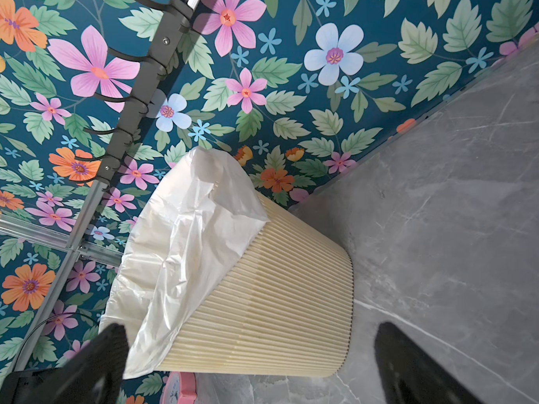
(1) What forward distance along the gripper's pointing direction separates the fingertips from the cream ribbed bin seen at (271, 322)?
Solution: 14.7 cm
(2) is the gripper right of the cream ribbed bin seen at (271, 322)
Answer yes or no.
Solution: no
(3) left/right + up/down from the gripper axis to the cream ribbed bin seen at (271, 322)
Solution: right 3.1 cm / down 18.2 cm
